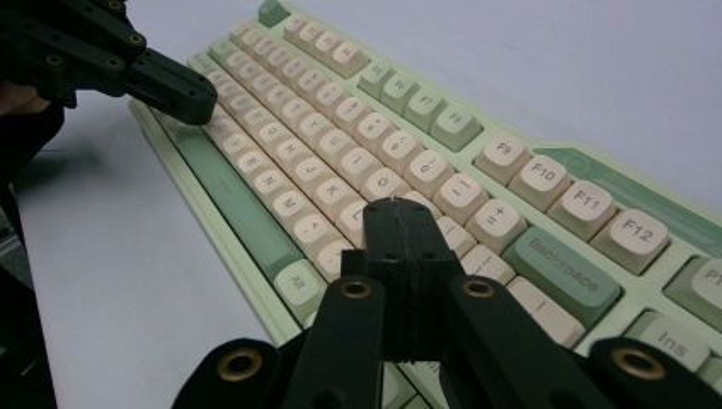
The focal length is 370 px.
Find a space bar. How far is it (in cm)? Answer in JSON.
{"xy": [269, 244], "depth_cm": 16.1}
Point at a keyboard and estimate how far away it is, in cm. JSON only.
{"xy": [334, 132], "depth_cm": 18.8}
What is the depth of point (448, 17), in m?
0.284
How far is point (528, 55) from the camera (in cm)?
24.2
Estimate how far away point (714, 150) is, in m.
0.181
